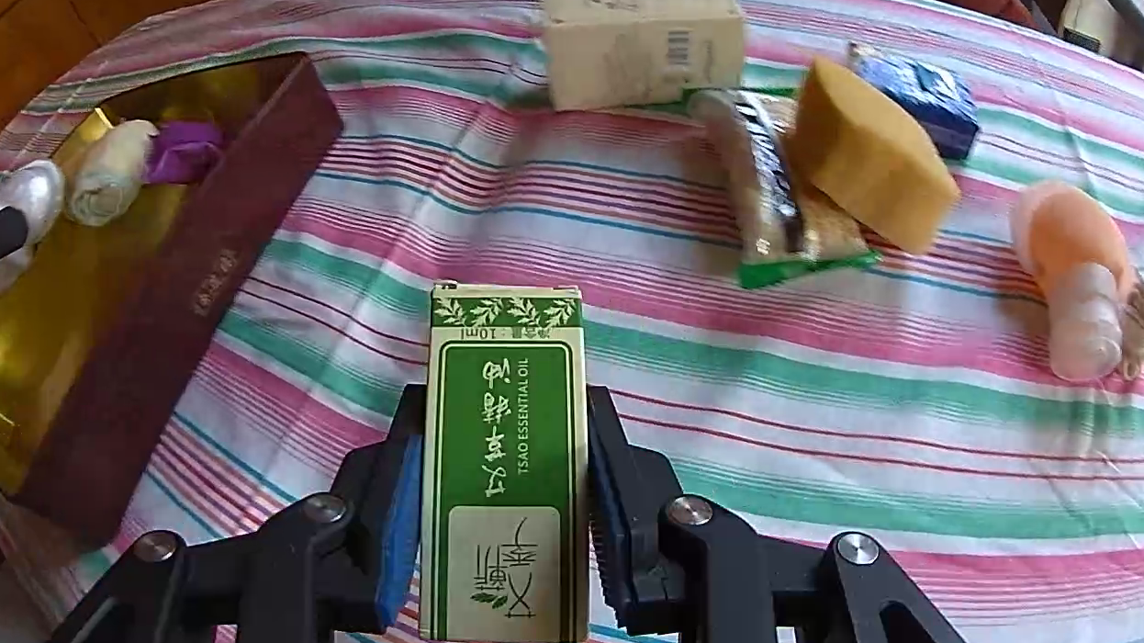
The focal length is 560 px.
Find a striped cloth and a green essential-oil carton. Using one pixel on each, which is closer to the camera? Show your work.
Striped cloth: at (873, 437), depth ≈ 15.1 cm
Green essential-oil carton: at (507, 455), depth ≈ 9.8 cm
Depths: 9.8 < 15.1
Closer to the camera: green essential-oil carton
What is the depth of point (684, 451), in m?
0.165
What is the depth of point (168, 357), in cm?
21.0
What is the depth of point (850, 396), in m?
0.163
